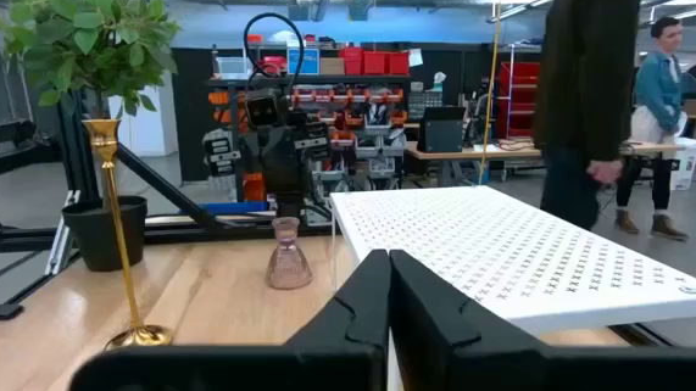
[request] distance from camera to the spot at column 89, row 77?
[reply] 20.2 inches
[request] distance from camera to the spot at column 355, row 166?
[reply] 95.9 inches
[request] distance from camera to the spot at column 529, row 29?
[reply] 194.9 inches
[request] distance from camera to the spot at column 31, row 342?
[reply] 17.0 inches
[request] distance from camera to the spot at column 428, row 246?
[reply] 12.8 inches
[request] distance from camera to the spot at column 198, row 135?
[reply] 189.9 inches
